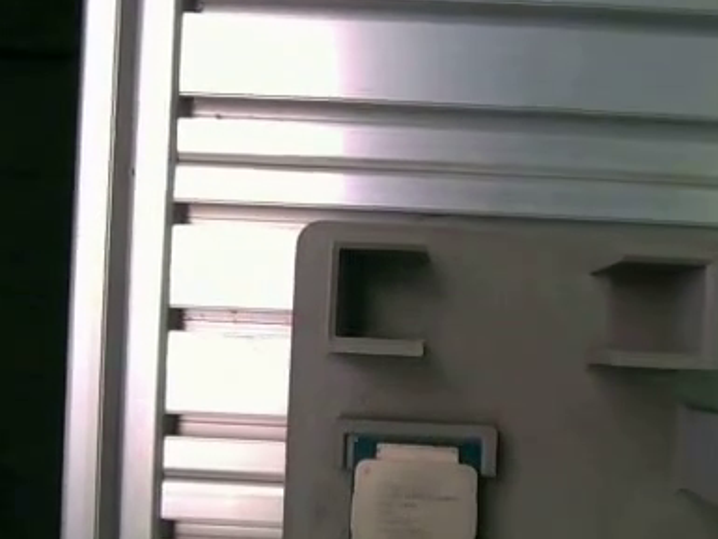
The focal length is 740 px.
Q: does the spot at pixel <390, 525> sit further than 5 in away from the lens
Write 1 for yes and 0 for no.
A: 1
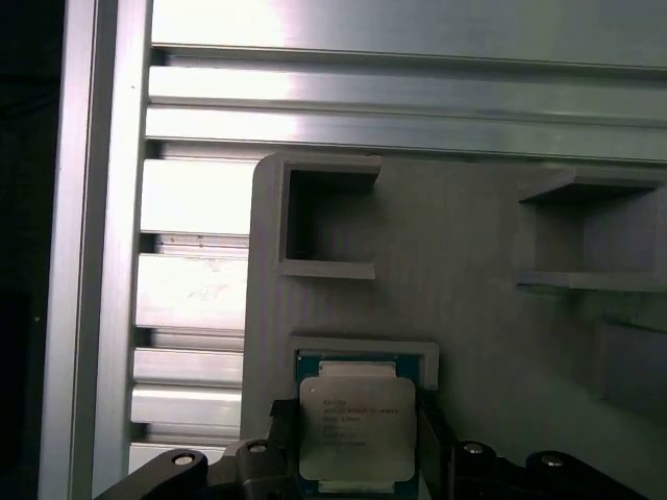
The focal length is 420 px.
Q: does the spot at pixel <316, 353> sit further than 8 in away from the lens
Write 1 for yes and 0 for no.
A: 0
